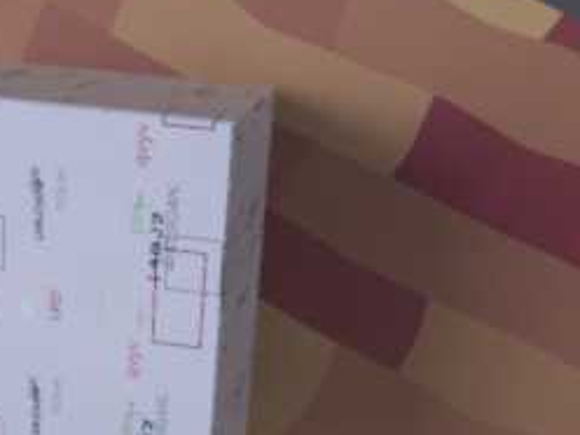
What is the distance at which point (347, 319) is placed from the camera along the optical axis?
333 mm

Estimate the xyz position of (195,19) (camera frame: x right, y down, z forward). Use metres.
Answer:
(-0.030, -0.062, 0.315)

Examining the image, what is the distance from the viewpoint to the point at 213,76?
31.9 cm

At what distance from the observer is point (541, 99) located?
30.9 centimetres

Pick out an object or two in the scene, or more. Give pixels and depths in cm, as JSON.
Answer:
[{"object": "box", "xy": [76, 302], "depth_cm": 26.0}]

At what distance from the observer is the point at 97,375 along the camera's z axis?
264 millimetres

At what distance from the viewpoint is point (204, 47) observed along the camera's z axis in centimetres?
31.7

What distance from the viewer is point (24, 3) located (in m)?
0.320

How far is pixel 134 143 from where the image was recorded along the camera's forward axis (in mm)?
248

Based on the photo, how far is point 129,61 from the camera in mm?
321
